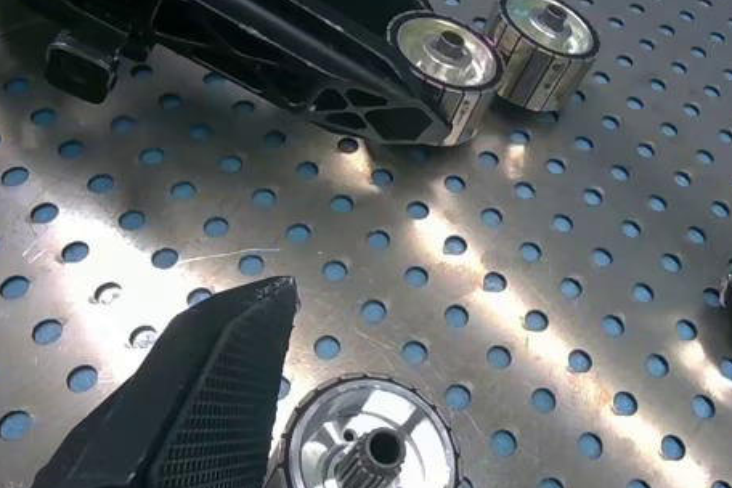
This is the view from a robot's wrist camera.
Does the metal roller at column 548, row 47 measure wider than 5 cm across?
No.
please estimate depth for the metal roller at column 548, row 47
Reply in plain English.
Roughly 19.8 cm.
